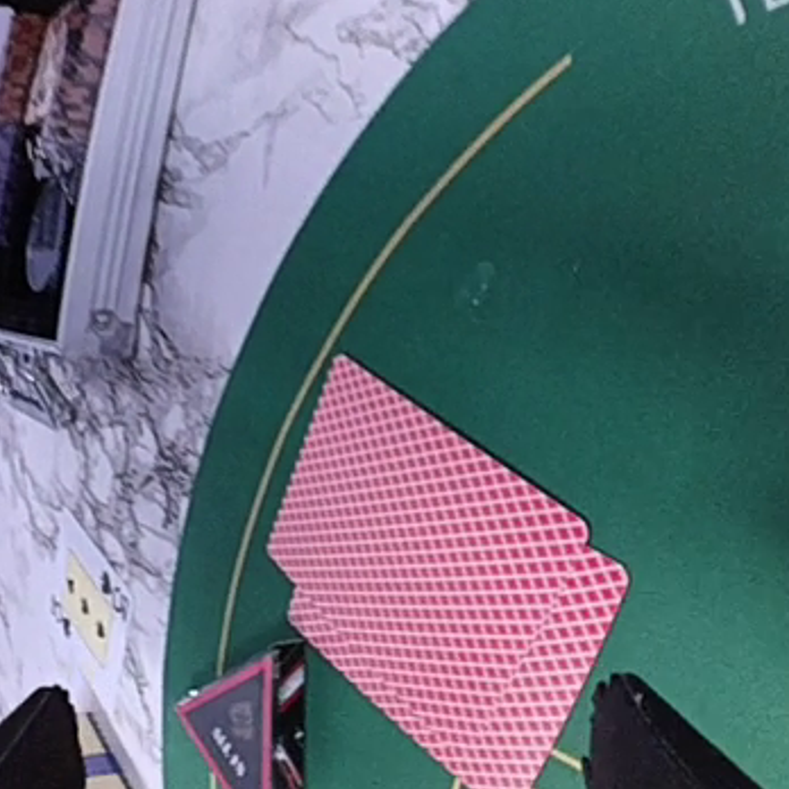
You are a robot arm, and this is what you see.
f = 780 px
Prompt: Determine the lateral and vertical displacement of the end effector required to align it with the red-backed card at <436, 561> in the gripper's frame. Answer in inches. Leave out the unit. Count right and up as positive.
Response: (0.9, -1.3)

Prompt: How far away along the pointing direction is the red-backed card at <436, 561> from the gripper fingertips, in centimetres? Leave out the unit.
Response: 7.0

